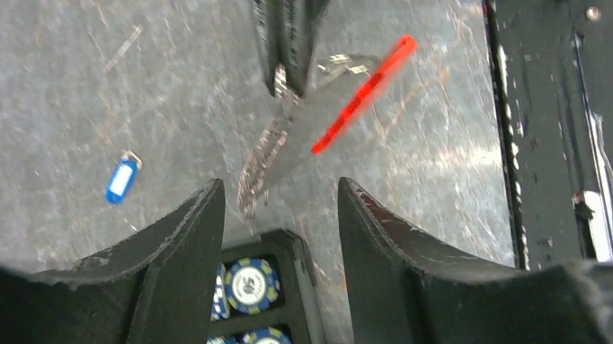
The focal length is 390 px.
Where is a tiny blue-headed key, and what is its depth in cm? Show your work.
Position in the image: (128, 164)
Opposite edges: (110, 202), (134, 154)
Size in the image = √((134 − 110)² + (202 − 154)²) = 54 px
Actual size ≈ 5.5 cm
Depth = focal length × actual size ÷ size in the image = 390 × 5.5 ÷ 54 = 39.7 cm
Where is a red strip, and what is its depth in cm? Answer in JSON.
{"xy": [401, 49], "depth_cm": 37.1}
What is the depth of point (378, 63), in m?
0.374
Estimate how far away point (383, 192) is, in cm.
34.4
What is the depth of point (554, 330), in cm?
3.5
